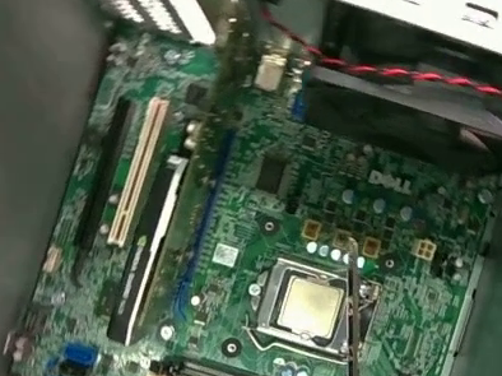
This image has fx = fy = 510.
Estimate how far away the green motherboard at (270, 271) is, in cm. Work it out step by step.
True size ≈ 24.4 cm
Endpoints: (61, 207), (454, 329)
Apparent size = √((454 - 61)² + (329 - 207)²) = 412 px
Distance from the camera = focal length × true size / apparent size = 510 × 24.4 / 412 = 30.2 cm
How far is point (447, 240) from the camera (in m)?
0.305
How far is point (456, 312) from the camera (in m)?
0.305
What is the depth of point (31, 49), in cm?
22.8
